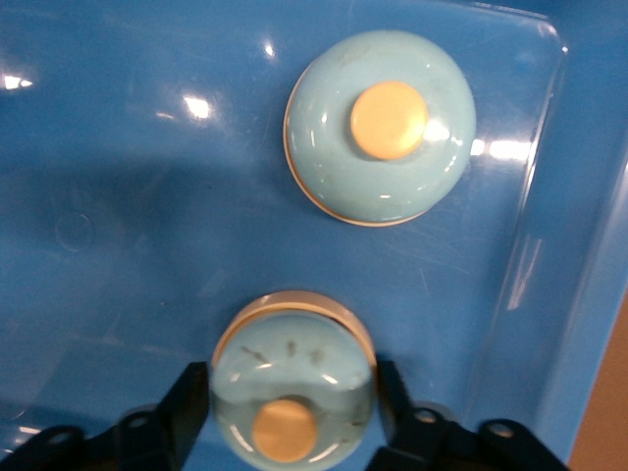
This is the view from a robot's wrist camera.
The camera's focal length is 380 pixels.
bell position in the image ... (293, 344)
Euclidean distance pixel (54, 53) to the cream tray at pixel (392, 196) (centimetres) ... not found
